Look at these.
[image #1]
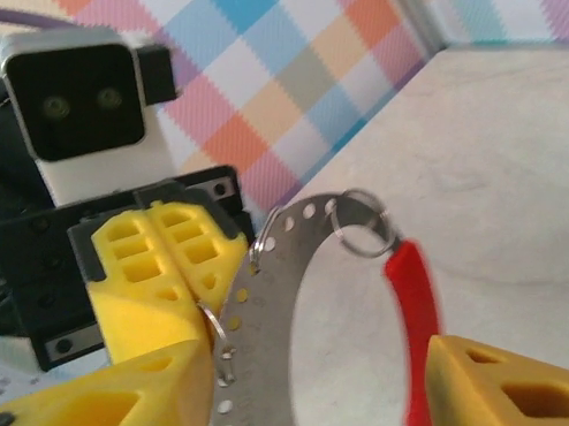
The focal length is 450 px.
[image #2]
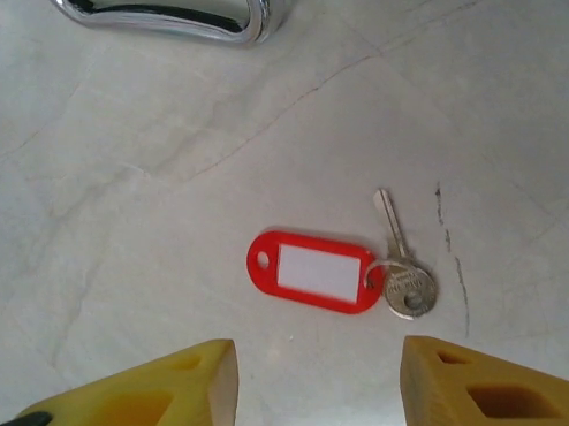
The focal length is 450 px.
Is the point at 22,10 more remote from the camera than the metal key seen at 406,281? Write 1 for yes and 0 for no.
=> 1
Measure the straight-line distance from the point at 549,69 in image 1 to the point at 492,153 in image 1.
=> I'd say 157 millimeters.
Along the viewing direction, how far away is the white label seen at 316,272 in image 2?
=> About 151 millimeters from the camera.
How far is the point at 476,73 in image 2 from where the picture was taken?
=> 120 millimeters.
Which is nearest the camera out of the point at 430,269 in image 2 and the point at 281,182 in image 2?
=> The point at 430,269 in image 2 sits closer.
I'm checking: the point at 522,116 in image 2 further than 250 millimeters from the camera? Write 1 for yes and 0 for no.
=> 0
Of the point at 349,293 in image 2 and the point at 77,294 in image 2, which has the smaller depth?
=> The point at 349,293 in image 2.
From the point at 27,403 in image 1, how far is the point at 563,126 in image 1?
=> Best guess: 568 millimeters.
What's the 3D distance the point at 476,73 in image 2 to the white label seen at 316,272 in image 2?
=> Approximately 78 millimeters.
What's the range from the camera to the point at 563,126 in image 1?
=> I'd say 493 millimeters.
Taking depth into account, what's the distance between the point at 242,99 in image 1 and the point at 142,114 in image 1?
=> About 606 millimeters.
